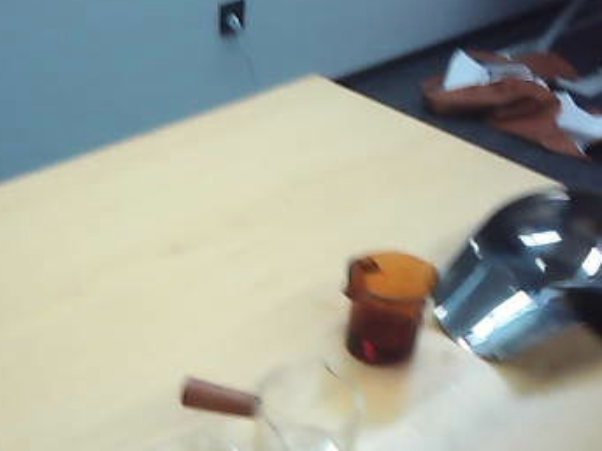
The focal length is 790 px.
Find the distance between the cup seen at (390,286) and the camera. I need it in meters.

~0.519 m

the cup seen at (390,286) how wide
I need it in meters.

~0.051 m

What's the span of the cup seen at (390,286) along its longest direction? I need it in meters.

~0.077 m

